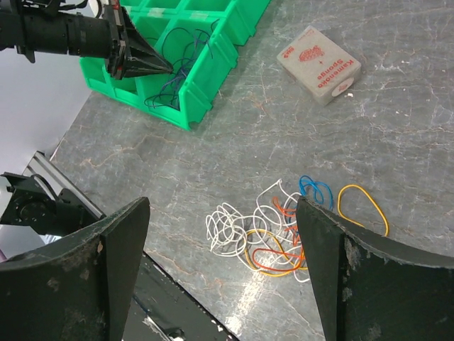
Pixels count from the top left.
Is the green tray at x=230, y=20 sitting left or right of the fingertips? right
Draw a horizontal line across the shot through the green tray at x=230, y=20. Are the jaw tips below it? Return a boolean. true
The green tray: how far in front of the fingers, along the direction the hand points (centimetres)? ~39.0 cm
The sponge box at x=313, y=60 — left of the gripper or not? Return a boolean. false
